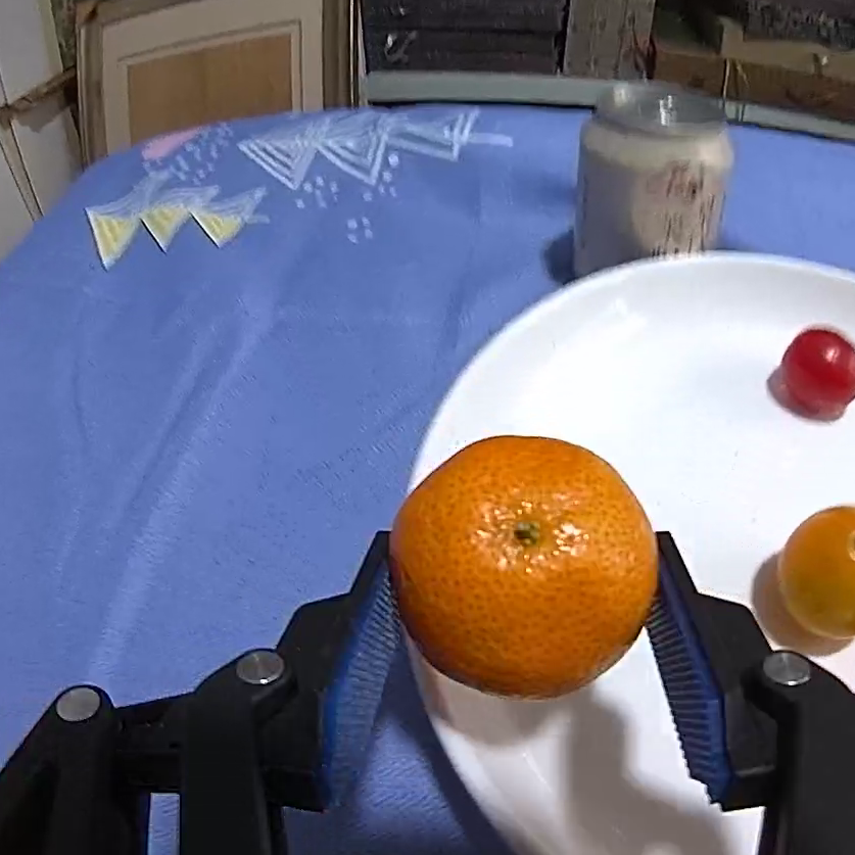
As for the blue patterned tablecloth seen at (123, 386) and the bright orange mandarin, the farther away is the blue patterned tablecloth.
Straight-line distance, the small red fruit seen at (822, 371) to the small orange fruit seen at (843, 570): 9 cm.
A grasp on the bright orange mandarin requires a jaw opening of about 4 cm.
Measured from the camera, the farther of the small orange fruit seen at (843, 570) and the pale drink can is the pale drink can.
The white plate appears at a camera distance of 23 cm.
